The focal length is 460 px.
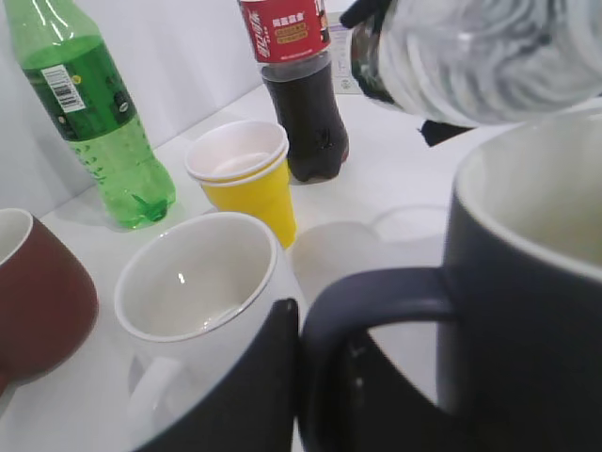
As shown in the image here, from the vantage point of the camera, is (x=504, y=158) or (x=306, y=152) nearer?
(x=504, y=158)

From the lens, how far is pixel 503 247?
2.83 inches

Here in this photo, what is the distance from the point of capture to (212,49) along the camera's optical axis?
0.55 meters

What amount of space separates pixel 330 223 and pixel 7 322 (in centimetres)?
22.1

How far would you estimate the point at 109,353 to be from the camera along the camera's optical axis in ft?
1.00

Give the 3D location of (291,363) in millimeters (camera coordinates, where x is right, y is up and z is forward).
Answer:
(-2, -29, 88)

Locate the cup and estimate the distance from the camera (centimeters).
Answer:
(527,312), 6.9 centimeters

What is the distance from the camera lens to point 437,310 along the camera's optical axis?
0.274 feet

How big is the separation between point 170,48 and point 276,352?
0.48 metres

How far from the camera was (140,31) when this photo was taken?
47.8 centimetres

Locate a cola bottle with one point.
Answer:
(301,85)

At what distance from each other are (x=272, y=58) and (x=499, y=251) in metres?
0.30

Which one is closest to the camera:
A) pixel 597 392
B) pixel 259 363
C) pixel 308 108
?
pixel 597 392

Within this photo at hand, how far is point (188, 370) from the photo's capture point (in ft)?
0.65

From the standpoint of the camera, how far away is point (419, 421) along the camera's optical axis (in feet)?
0.22

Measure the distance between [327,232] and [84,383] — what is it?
0.19 m

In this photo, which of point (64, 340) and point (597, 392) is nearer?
point (597, 392)

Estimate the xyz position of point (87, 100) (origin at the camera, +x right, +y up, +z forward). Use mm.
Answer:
(-154, 79, 336)

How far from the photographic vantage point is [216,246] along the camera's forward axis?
262 millimetres
